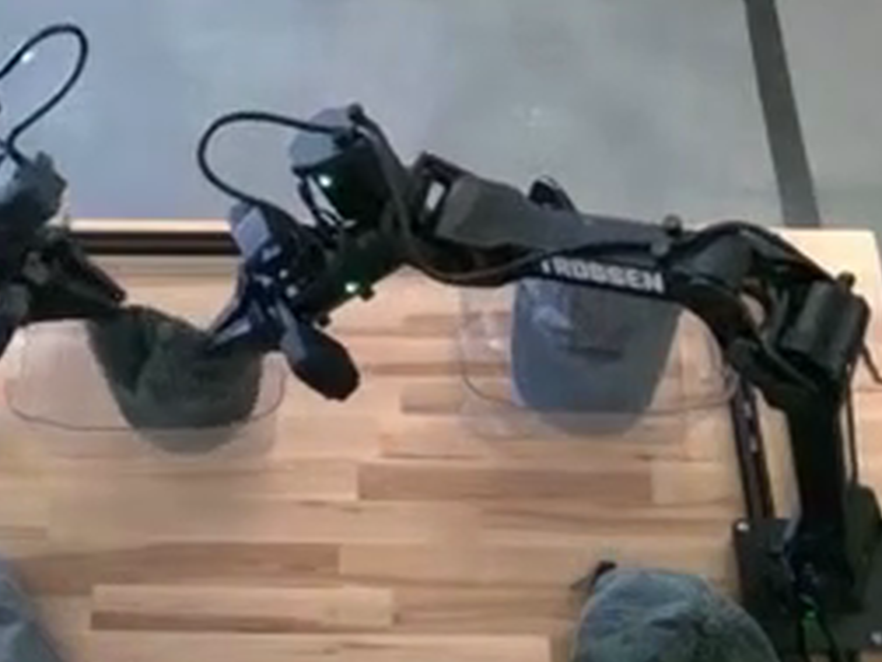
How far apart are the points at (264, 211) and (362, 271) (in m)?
0.090
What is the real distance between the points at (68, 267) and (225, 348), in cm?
14.3
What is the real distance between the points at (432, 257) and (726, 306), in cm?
20.6
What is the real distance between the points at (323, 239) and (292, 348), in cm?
9.7
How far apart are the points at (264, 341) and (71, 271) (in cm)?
16.6
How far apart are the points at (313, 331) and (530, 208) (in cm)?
18.1
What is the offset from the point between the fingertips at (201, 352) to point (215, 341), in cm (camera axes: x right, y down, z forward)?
1.2, -0.8, -1.4
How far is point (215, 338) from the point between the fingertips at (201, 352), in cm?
2.1
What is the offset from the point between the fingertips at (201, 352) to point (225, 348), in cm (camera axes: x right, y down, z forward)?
2.1, -0.2, -0.9
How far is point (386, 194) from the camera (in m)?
0.826
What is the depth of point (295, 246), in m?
0.818
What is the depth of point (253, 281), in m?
0.894
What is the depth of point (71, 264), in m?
0.901
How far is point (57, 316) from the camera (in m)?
0.891
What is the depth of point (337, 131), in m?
0.813
